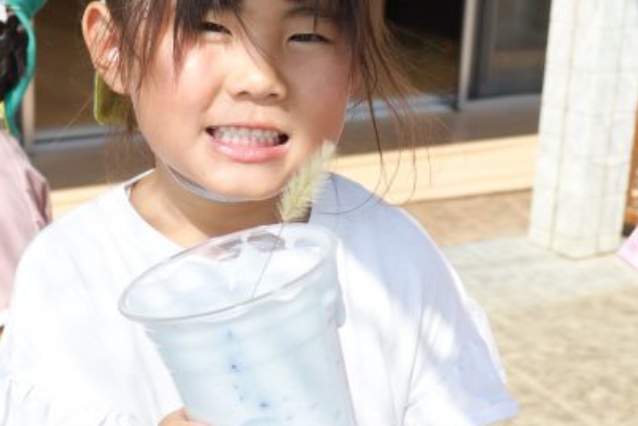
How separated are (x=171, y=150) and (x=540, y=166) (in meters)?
5.02

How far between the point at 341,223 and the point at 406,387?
0.20 metres

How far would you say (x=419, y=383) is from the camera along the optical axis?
148 centimetres

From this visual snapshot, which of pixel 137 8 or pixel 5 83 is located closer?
pixel 137 8

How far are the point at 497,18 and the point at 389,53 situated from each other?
8.03 metres

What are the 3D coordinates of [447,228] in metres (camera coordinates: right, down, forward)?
(0.63, 0.08, 6.57)

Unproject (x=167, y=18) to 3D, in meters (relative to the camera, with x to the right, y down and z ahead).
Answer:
(-0.15, -0.19, 1.35)

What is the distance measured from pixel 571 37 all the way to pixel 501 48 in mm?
3535

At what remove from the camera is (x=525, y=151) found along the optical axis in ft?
26.8

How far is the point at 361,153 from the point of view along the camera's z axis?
817cm

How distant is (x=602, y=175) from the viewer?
608 centimetres

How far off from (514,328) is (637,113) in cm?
164

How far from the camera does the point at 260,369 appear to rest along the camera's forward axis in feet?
3.51

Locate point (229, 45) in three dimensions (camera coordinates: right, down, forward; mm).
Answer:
(-88, -165, 1339)

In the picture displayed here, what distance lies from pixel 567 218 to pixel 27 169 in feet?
13.3

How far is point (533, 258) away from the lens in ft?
20.2

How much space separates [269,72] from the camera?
1.33m

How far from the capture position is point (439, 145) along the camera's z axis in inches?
326

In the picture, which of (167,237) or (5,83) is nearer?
(167,237)

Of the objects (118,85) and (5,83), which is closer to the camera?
(118,85)

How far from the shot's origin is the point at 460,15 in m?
11.1
